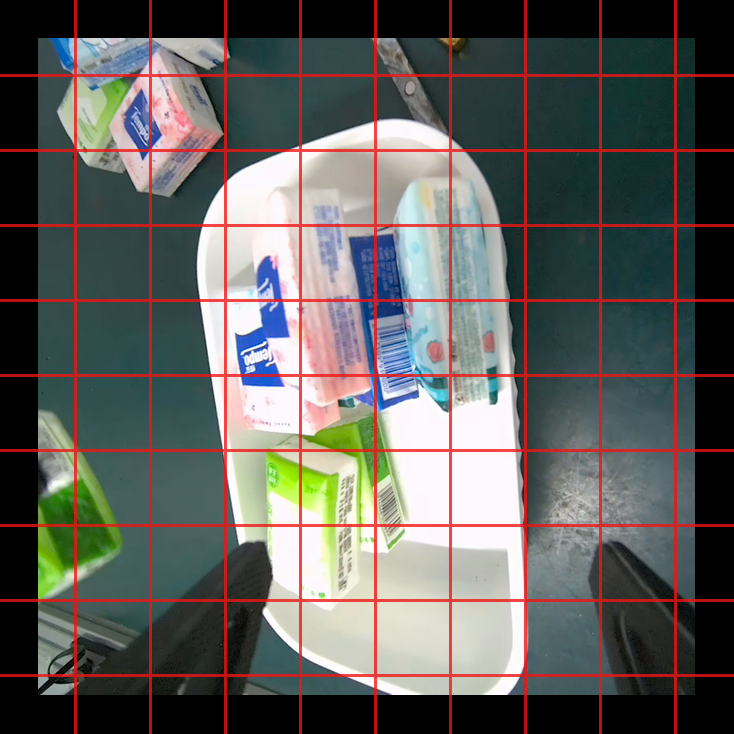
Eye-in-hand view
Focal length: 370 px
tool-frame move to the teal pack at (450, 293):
right: 0.5 cm; up: 5.0 cm; forward: 6.2 cm
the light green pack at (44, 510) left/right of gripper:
left
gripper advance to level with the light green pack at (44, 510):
6.3 cm
